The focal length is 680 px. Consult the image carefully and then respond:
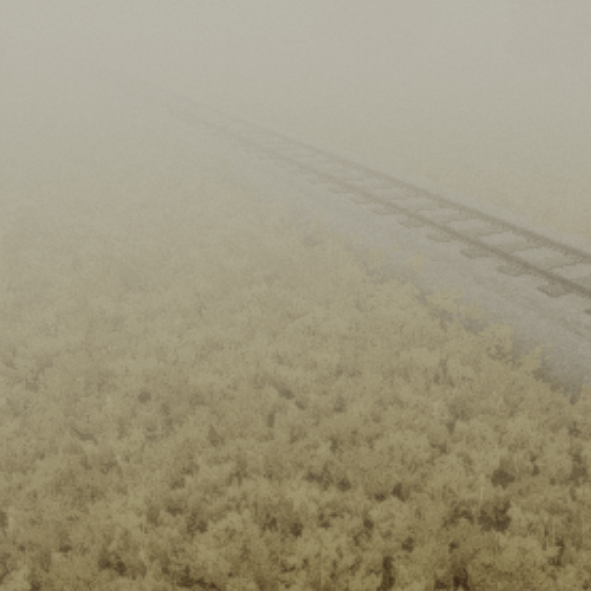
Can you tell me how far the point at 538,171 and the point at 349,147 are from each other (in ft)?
23.8

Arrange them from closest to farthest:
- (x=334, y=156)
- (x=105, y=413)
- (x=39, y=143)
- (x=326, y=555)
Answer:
(x=326, y=555) → (x=105, y=413) → (x=334, y=156) → (x=39, y=143)

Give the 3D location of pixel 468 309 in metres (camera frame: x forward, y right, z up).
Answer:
(11.92, 3.12, -0.27)

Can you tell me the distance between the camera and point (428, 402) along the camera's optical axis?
9622 mm

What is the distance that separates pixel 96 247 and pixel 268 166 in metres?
8.41

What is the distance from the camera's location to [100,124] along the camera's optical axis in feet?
101

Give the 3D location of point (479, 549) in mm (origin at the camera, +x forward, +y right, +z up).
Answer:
(6747, 1963, -2714)

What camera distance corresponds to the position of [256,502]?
798 cm

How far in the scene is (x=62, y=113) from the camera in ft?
110

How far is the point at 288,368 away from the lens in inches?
404

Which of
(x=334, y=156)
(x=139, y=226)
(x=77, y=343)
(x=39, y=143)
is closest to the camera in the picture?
(x=77, y=343)

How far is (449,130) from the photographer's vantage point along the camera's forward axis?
30919mm

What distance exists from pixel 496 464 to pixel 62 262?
1065 cm

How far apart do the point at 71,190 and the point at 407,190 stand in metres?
9.34

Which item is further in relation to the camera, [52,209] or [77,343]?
[52,209]

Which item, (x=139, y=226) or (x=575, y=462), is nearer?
(x=575, y=462)

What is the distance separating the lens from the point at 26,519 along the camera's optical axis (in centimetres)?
710
